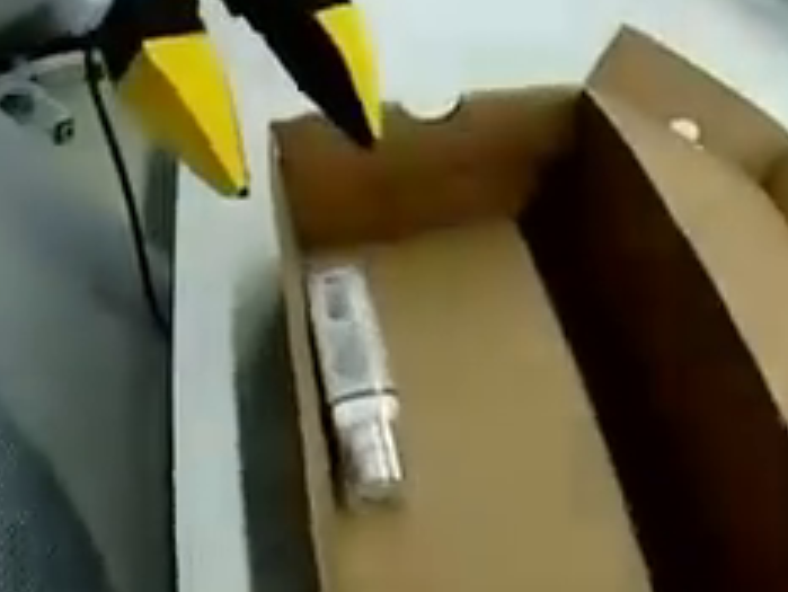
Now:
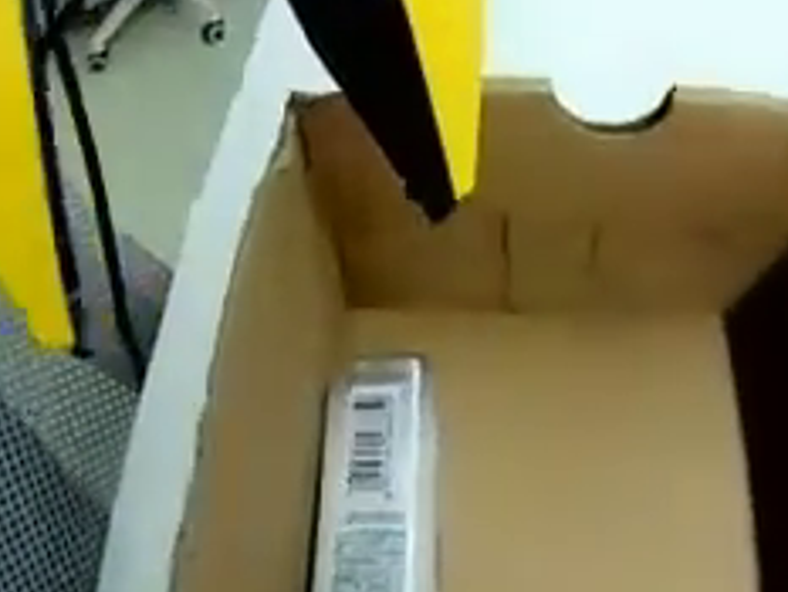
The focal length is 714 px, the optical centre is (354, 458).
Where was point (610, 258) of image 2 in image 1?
[445, 197]
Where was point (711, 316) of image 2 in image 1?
[510, 222]
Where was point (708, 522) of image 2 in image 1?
[532, 324]
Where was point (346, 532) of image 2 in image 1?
[335, 341]
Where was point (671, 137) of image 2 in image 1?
[466, 120]
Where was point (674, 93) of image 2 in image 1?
[463, 96]
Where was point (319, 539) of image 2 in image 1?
[320, 350]
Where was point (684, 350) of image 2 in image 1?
[499, 245]
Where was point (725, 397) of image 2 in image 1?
[528, 264]
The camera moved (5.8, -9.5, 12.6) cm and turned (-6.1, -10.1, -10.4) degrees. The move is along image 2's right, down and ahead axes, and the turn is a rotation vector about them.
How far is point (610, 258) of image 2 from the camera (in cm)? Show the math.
Match in image 1: (445, 197)
Lens distortion: too large to triangulate
Depth ~ 18.9 cm
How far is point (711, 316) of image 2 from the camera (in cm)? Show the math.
Match in image 1: (510, 222)
Lens distortion: too large to triangulate
Depth ~ 20.5 cm
